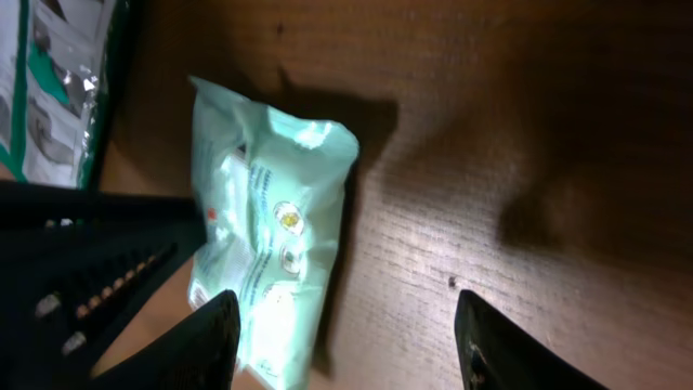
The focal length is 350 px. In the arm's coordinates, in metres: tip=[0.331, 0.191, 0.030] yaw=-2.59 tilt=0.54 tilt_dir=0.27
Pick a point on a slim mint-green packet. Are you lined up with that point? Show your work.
Slim mint-green packet: pixel (273, 158)
Going straight down, the gripper lands at: (400, 260)
Error right in the image ≈ -0.042 m
Error up in the image ≈ 0.037 m
Image right, in the arm's axes = (cos(yaw), sin(yaw)) = (cos(-2.59), sin(-2.59)) = (-0.852, -0.524)
Image up, in the arm's axes = (-sin(yaw), cos(yaw)) = (0.524, -0.852)
Move = error right · image right + error up · image up = -0.042 · (-0.852, -0.524) + 0.037 · (0.524, -0.852) = (0.055, -0.010) m
New position = tip + move = (0.331, 0.191) + (0.055, -0.010) = (0.386, 0.181) m
Distance to move = √(0.055² + (-0.010)²) = 0.056 m
Lined up (within 0.02 m)? 0.056 ≥ 0.02, so no
